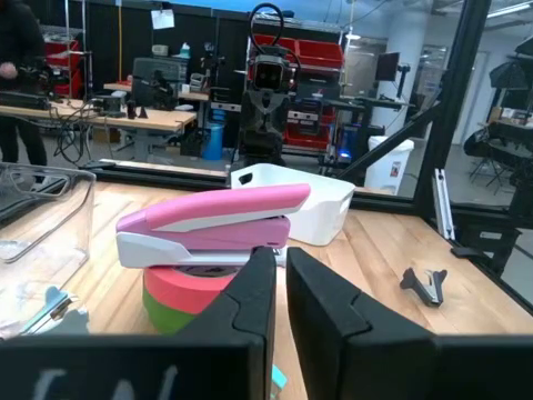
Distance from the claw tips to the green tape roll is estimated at 24.0 cm.
